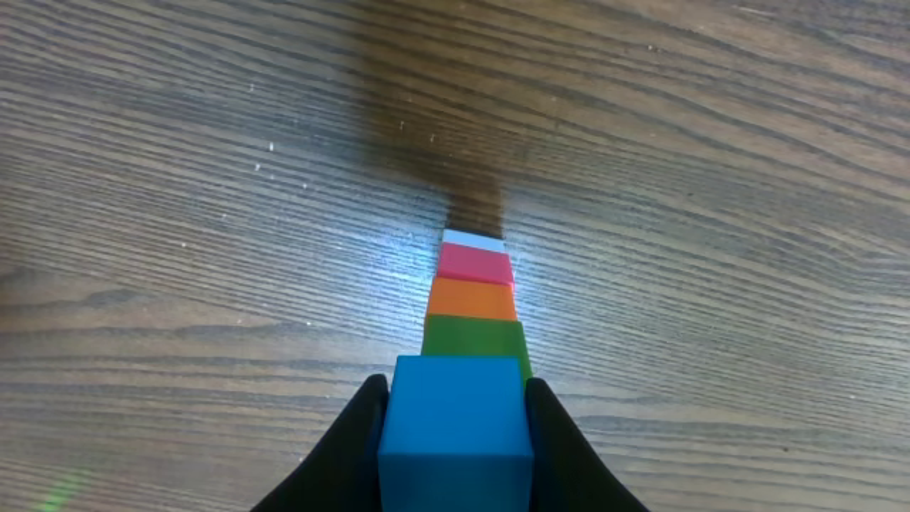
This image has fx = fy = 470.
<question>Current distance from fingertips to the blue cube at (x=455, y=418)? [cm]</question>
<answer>2.1 cm</answer>
